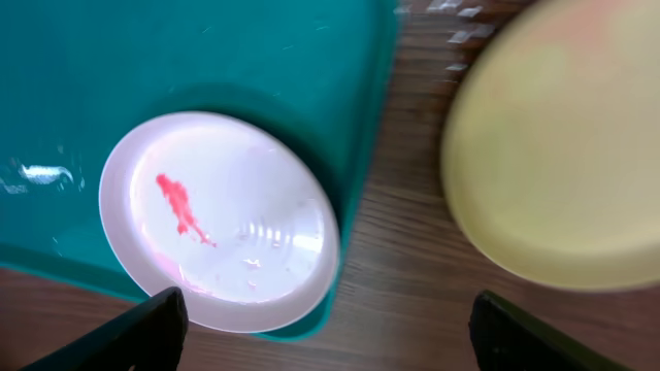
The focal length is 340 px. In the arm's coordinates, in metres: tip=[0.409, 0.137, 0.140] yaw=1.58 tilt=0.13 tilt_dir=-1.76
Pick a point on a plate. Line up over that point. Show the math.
Plate: pixel (219, 216)
Spot straight below the gripper: (356, 152)
Error right in the picture ≈ -0.105 m
Error up in the picture ≈ -0.057 m
Picture right, in the arm's axes = (cos(yaw), sin(yaw)) = (cos(1.58), sin(1.58)) = (-0.009, 1.000)
Picture up, in the arm's axes = (-sin(yaw), cos(yaw)) = (-1.000, -0.009)
Move = error right × picture right + error up × picture up = -0.105 × (-0.009, 1.000) + (-0.057) × (-1.000, -0.009) = (0.058, -0.104) m
Target = tip + move = (0.409, 0.137) + (0.058, -0.104) = (0.467, 0.033) m
Length of the move = √(0.058² + (-0.104)²) = 0.119 m
Lined up before moving (within 0.02 m)? 0.119 ≥ 0.02, so no
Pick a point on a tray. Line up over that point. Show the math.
Tray: pixel (278, 63)
Spot straight below the gripper: (356, 152)
Error right in the picture ≈ -0.052 m
Error up in the picture ≈ 0.056 m
Picture right, in the arm's axes = (cos(yaw), sin(yaw)) = (cos(1.58), sin(1.58)) = (-0.009, 1.000)
Picture up, in the arm's axes = (-sin(yaw), cos(yaw)) = (-1.000, -0.009)
Move = error right × picture right + error up × picture up = -0.052 × (-0.009, 1.000) + 0.056 × (-1.000, -0.009) = (-0.056, -0.053) m
Target = tip + move = (0.409, 0.137) + (-0.056, -0.053) = (0.353, 0.084) m
Length of the move = √((-0.056)² + (-0.053)²) = 0.077 m
Lined up before moving (within 0.02 m)? 0.077 ≥ 0.02, so no
